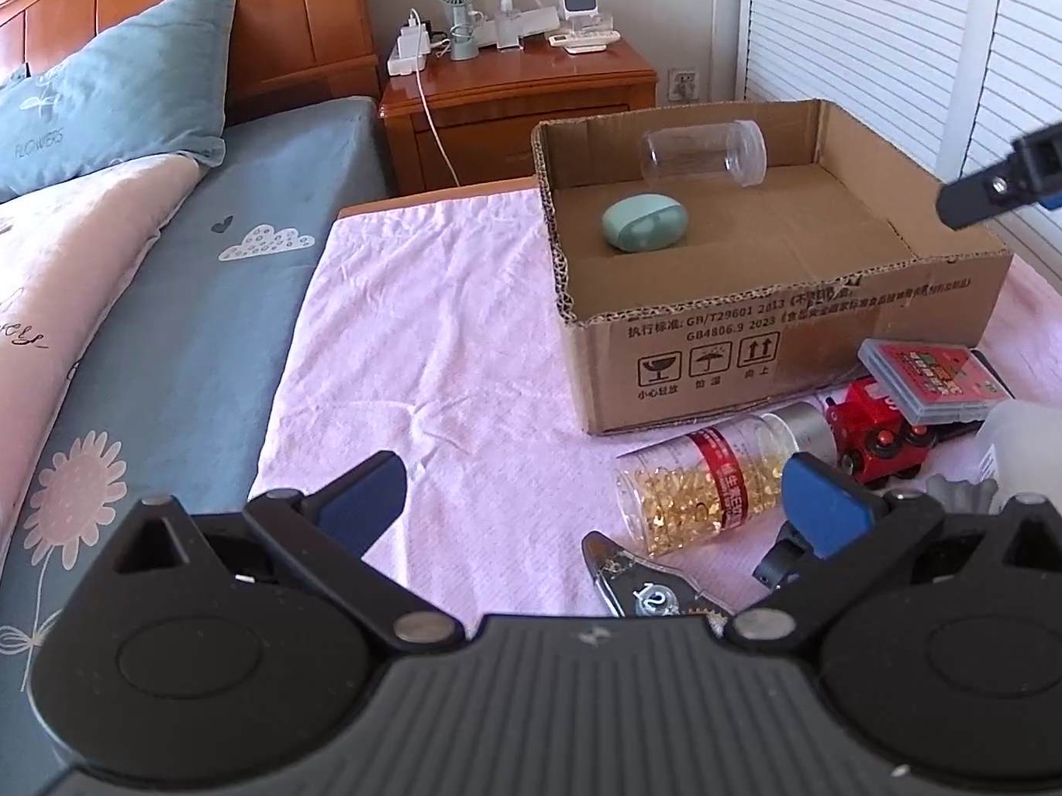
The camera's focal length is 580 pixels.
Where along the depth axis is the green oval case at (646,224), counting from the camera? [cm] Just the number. 37.3
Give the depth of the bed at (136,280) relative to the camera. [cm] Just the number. 56.5
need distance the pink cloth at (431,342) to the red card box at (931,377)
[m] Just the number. 0.284
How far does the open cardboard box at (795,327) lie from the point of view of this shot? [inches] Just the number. 10.2
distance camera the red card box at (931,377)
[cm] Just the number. 25.1
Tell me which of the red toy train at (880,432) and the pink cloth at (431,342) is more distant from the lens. pink cloth
